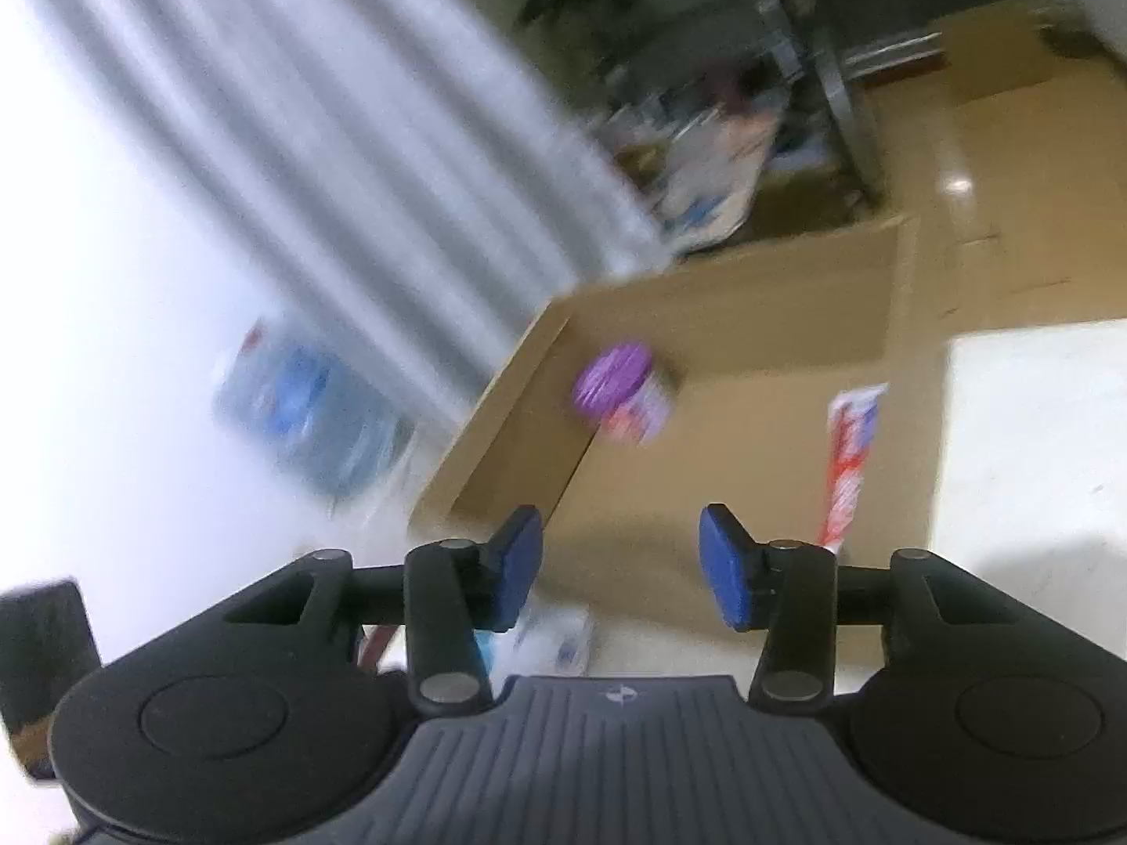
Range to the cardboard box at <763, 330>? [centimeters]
41.0

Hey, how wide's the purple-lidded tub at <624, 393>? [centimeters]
7.9

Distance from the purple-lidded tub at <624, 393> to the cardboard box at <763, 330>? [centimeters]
11.5

